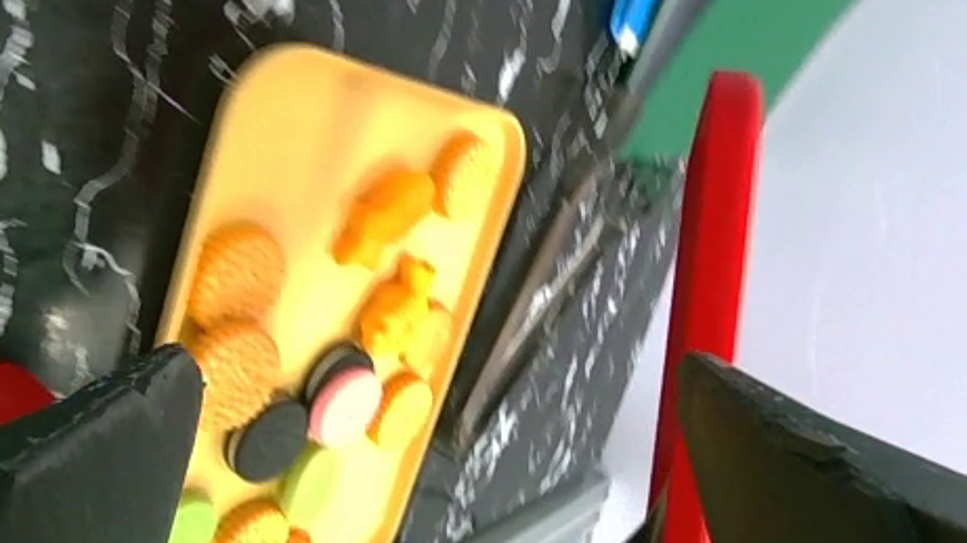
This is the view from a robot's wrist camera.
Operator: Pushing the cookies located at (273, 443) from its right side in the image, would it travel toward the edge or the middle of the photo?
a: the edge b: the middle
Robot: a
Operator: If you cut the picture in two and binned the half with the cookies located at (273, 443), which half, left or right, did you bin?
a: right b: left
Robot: b
